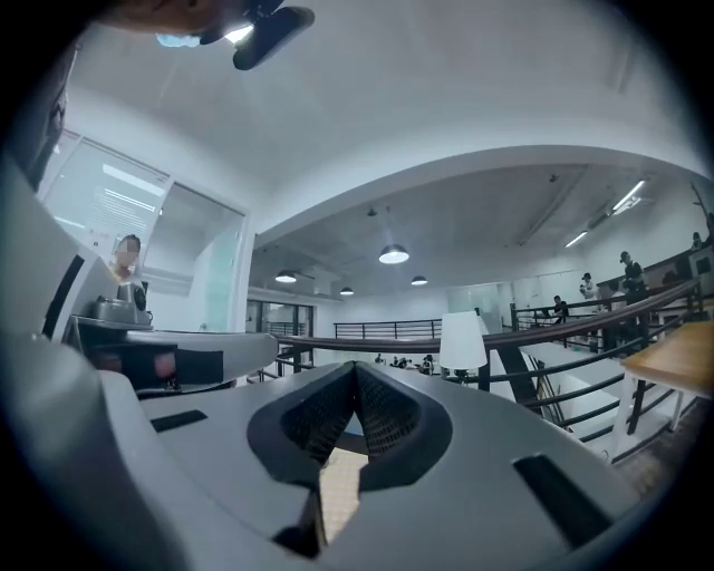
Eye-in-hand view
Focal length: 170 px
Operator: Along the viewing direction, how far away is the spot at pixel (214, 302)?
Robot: around 4.9 feet
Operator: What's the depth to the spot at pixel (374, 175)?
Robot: around 3.8 feet
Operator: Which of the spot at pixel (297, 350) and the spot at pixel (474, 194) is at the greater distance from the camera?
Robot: the spot at pixel (474, 194)
